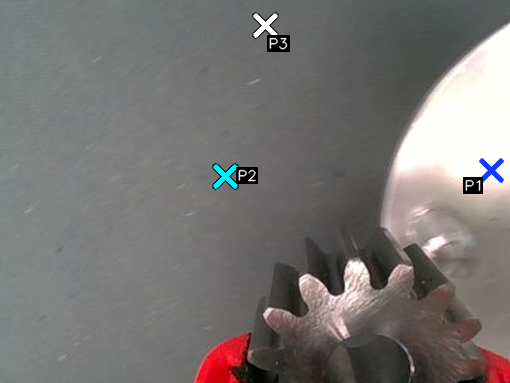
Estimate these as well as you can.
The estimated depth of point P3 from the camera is 14.2 centimetres.
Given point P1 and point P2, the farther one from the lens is point P2.
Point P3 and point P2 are 4.5 centimetres apart.
